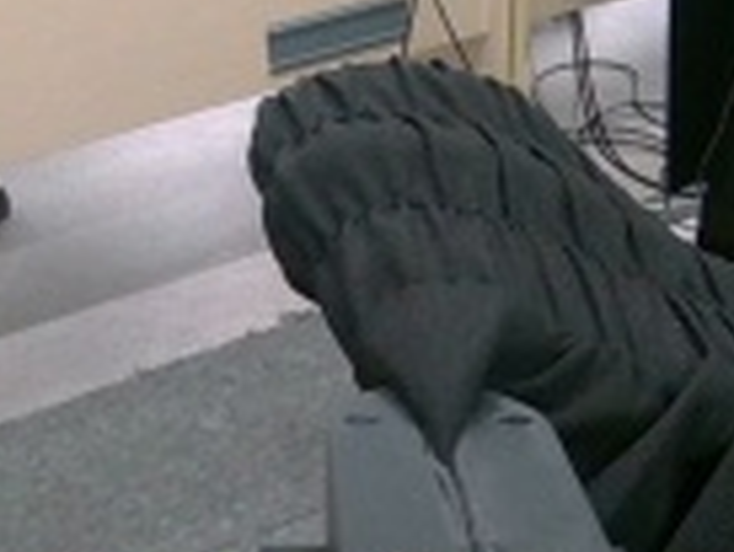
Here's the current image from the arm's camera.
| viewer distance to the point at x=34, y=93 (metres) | 1.42 |
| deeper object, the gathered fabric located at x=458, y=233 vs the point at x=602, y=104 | point at x=602, y=104 |
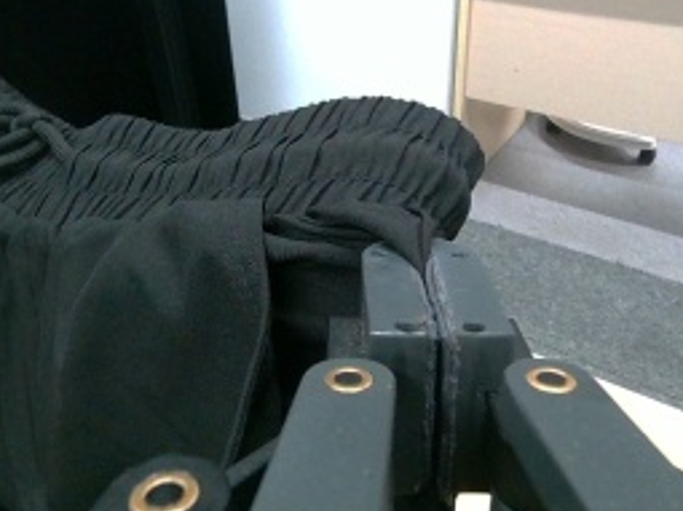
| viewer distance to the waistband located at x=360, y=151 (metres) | 0.15 |
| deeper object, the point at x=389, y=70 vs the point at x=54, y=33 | point at x=389, y=70 |
